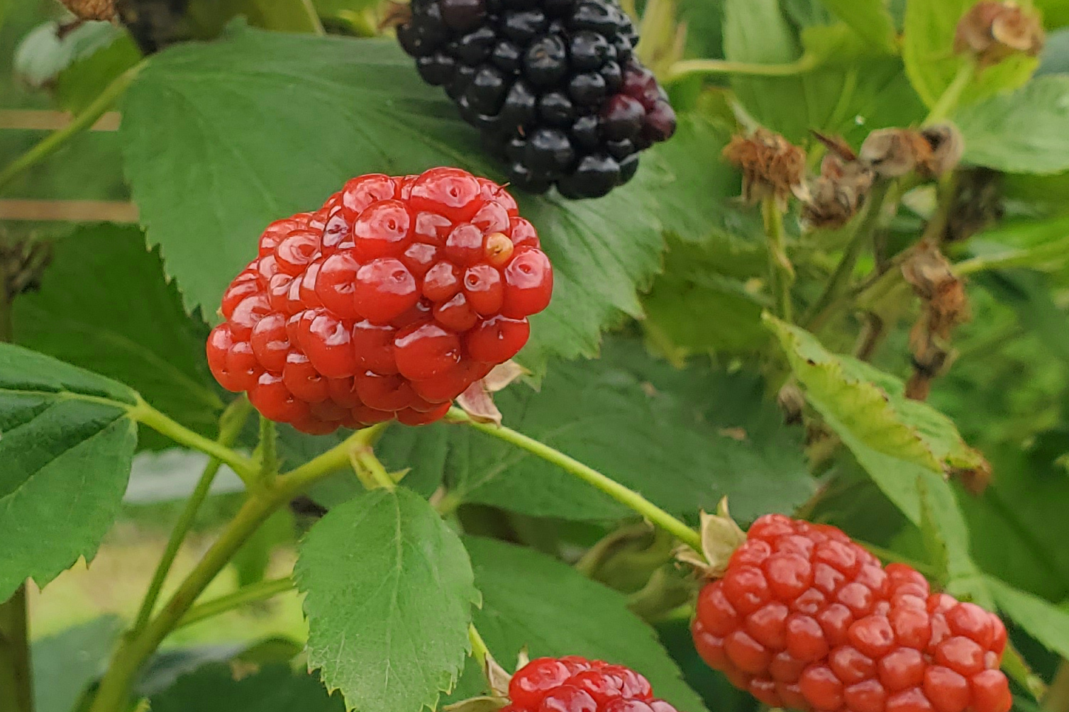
what depth is the green serrated leaf seen at (332, 142) at -> 170 mm
